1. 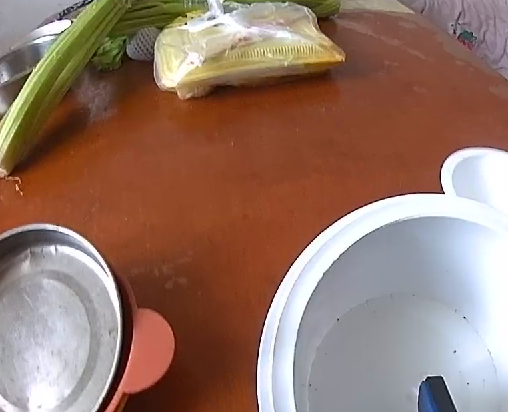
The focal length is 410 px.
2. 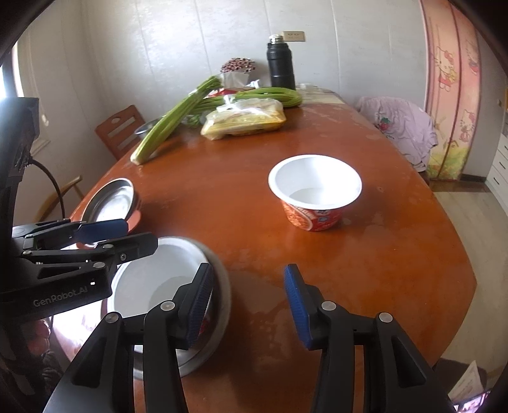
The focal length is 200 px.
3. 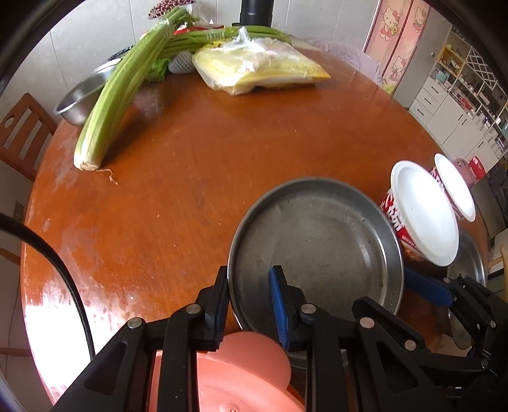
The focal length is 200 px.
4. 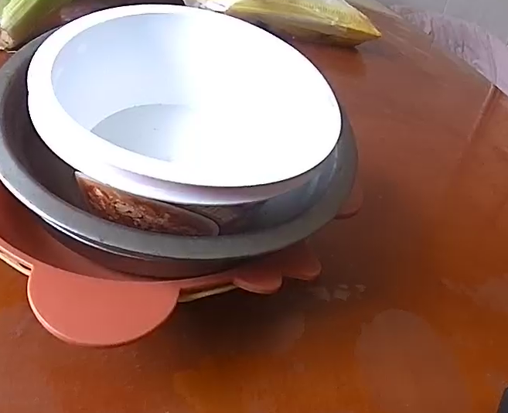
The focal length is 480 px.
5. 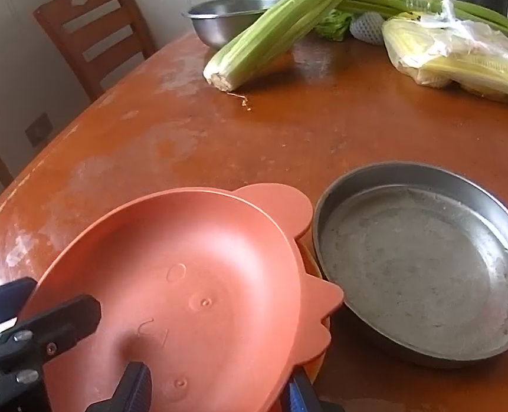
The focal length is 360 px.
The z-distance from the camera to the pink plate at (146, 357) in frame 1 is 19.3 cm.
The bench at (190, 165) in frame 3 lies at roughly 18.4 cm from the camera.
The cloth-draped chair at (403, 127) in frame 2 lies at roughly 83.7 cm from the camera.
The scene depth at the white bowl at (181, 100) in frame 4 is 21.3 cm.
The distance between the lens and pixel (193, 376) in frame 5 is 12.8 cm.
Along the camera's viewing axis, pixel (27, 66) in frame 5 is 97.6 cm out.
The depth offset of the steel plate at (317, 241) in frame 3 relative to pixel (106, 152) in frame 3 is -4.9 cm.
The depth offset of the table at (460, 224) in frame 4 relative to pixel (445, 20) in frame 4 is -100.2 cm.
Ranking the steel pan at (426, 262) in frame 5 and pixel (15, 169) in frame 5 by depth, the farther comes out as pixel (15, 169) in frame 5.
